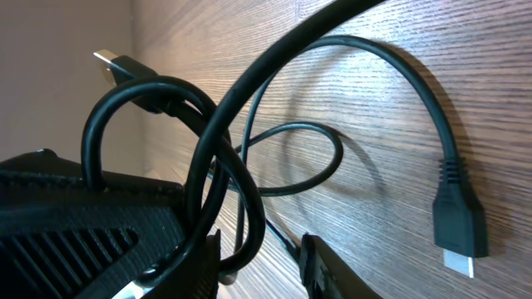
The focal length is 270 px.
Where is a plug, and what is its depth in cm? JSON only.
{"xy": [459, 215], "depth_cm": 11.7}
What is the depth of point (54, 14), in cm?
58.5
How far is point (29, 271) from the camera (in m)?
0.09
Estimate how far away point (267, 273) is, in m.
0.28
